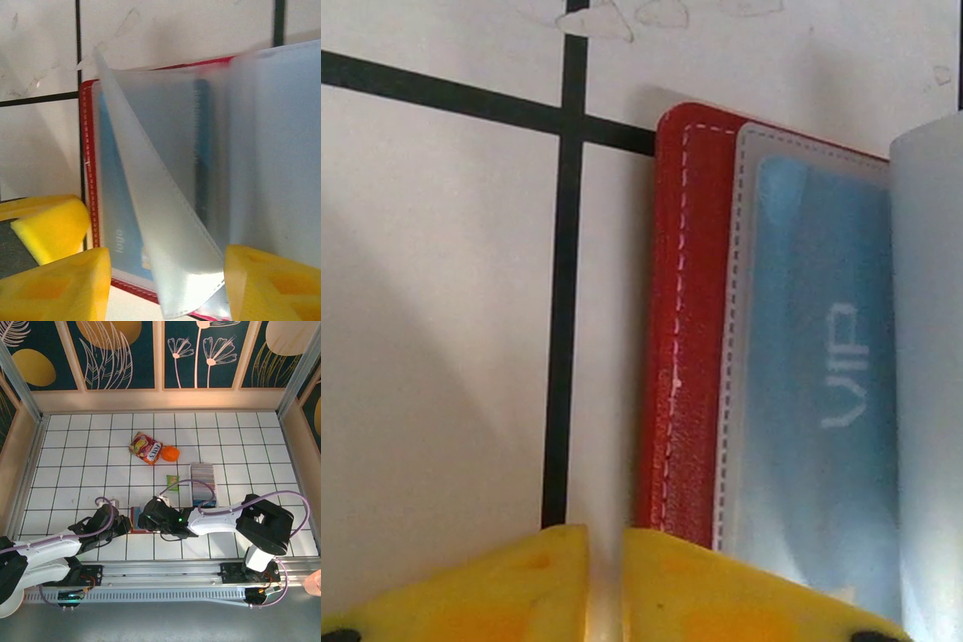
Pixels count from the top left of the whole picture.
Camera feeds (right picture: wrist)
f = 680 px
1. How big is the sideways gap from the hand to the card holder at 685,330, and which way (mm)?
Right 12 millimeters.
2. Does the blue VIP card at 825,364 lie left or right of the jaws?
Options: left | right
right
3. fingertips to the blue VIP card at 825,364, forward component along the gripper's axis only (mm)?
28 millimeters.
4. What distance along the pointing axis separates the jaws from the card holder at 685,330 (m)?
0.017 meters.
